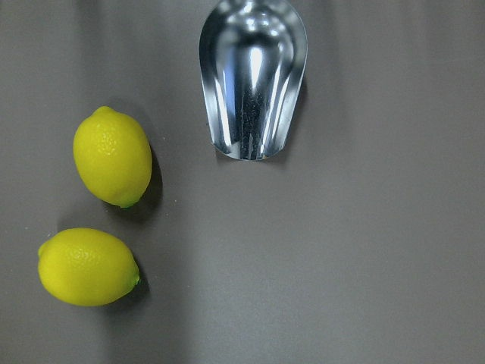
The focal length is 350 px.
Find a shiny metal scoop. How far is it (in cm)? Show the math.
Location: (253, 41)
Endpoints: (202, 80), (301, 80)
Span in the image = 301 - 202 = 99 px
Actual span ~ 9.2 cm
Depth = focal length * actual span / span in the image = 350 * 9.2 / 99 = 32.5 cm
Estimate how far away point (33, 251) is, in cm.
36.5
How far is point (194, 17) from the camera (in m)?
0.355
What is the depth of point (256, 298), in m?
0.361
